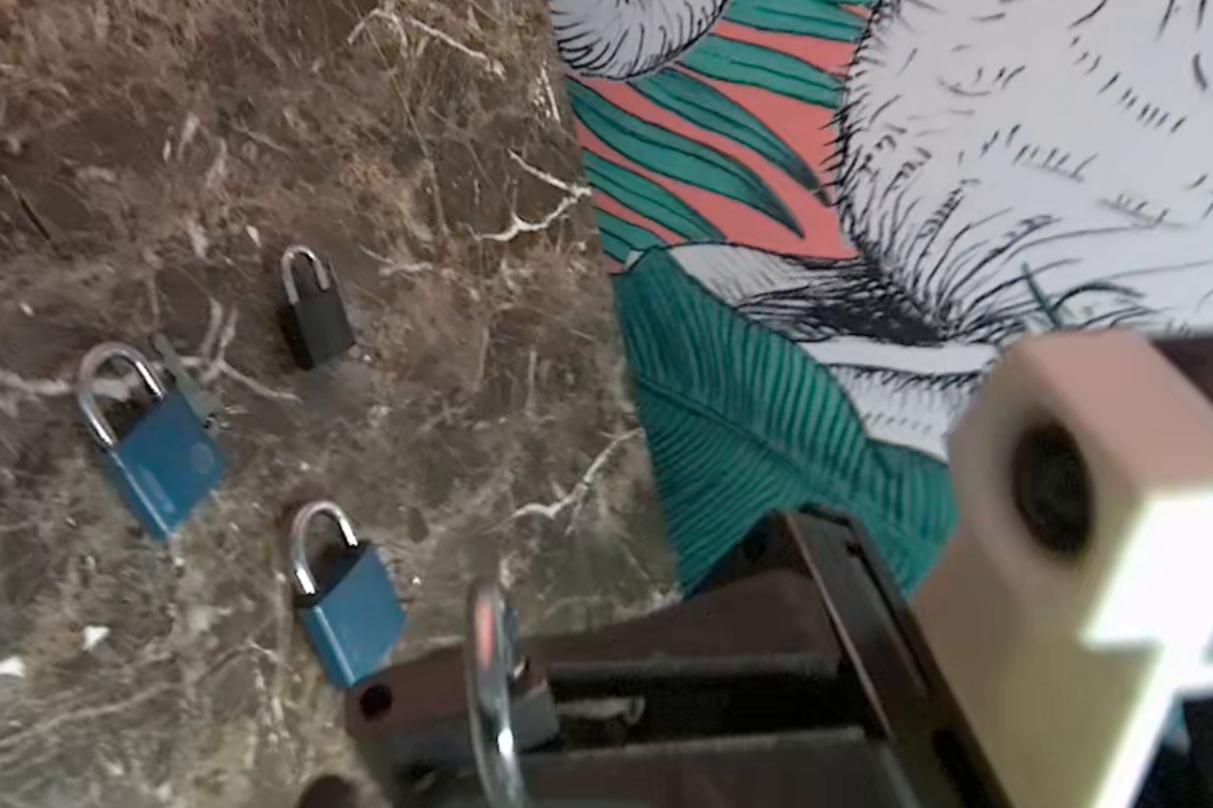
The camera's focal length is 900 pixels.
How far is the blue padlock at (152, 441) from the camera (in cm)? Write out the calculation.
Actual size: about 6.3 cm
Edges: (95, 346), (194, 510)
Size in the image = sqrt((194 - 95)^2 + (510 - 346)^2) = 192 px
Distance = focal length * actual size / size in the image = 900 * 6.3 / 192 = 29.5 cm
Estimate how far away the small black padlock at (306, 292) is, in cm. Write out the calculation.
Actual size: about 5.3 cm
Edges: (291, 245), (328, 362)
Size in the image = sqrt((328 - 291)^2 + (362 - 245)^2) = 123 px
Distance = focal length * actual size / size in the image = 900 * 5.3 / 123 = 38.8 cm
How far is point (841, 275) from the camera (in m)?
0.680
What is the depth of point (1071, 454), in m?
0.123
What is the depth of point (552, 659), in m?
0.154
